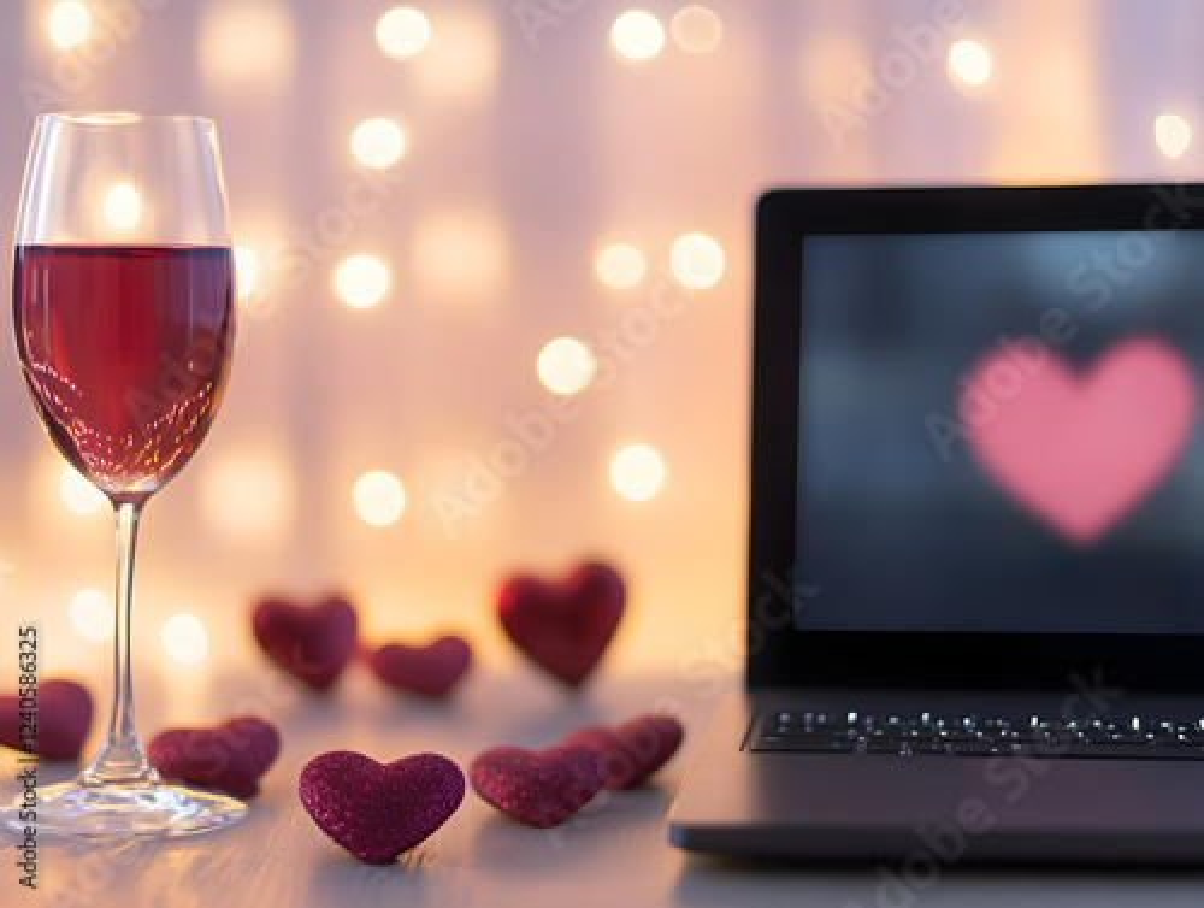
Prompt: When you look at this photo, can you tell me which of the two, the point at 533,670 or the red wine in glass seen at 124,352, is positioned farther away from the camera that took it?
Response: the point at 533,670

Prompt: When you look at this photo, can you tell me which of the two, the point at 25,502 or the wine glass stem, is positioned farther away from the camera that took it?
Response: the point at 25,502

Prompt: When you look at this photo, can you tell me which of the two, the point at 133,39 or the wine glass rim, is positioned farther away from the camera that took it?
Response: the point at 133,39

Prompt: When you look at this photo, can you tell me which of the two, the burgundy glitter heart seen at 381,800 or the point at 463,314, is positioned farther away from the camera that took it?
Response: the point at 463,314

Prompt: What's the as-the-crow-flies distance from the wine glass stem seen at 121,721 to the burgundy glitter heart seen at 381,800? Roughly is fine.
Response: 106 mm

